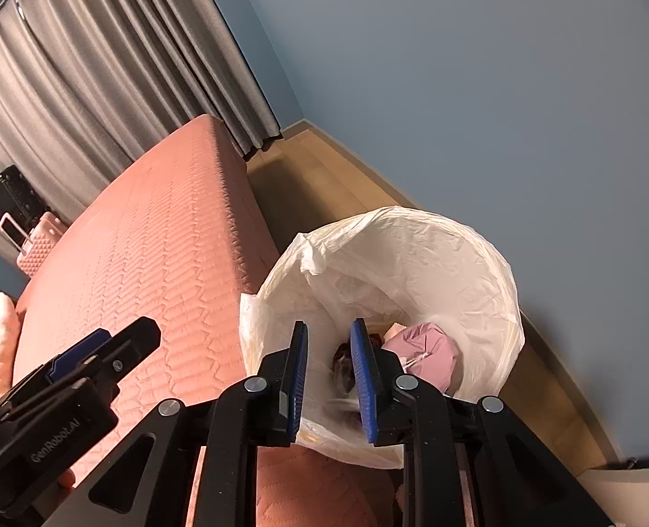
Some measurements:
camera to the point at [354, 69] longer than camera to the point at [370, 412]?

Yes.

Of the point at [130, 306] and the point at [358, 339], which has the smaller depth? Use a full sentence.

Between the point at [130, 306] and the point at [358, 339], the one closer to the camera is the point at [358, 339].

From where the camera sits, does the point at [381, 194] lie nearer than the point at [134, 219]?

No.

What's the distance from my viewpoint to the point at [93, 191]? Use a full sentence.

From the lens, the point at [93, 191] is about 51.3 inches away.

